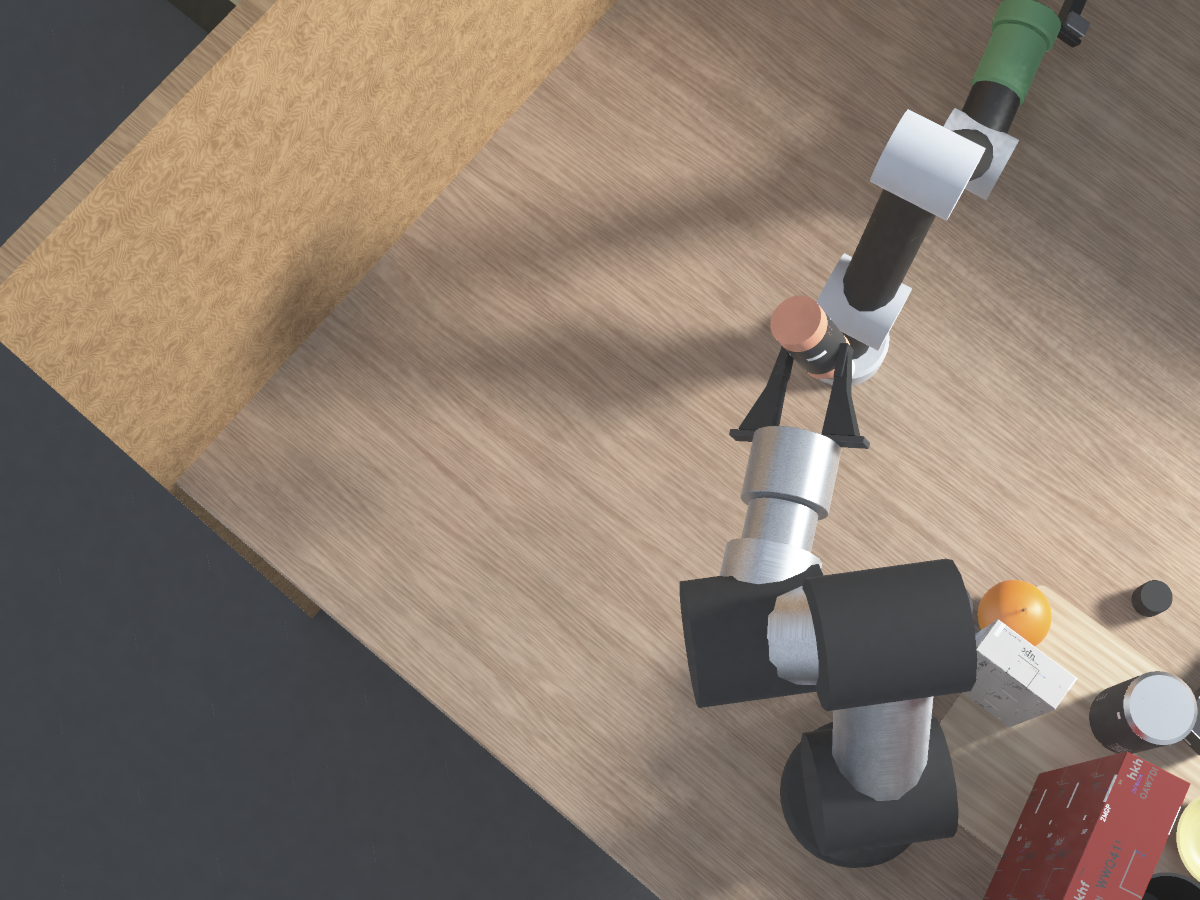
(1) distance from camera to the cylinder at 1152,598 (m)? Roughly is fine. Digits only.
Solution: 1.6
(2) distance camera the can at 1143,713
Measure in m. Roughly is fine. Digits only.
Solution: 1.5
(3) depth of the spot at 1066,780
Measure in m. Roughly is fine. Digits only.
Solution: 1.5
